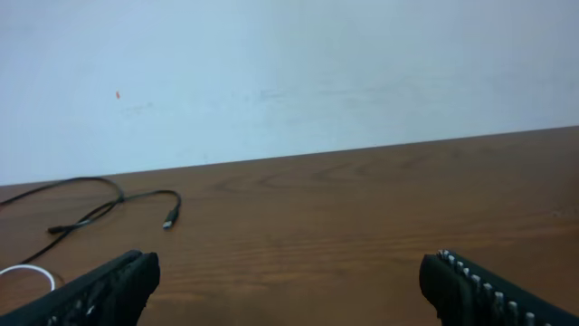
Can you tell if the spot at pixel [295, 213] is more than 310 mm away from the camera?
Yes

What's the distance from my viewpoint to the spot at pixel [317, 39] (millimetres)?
581 mm

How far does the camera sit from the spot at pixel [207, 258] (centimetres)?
40.9 cm

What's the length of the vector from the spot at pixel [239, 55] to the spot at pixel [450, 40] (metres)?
0.455 m

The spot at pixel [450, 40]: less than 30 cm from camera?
No

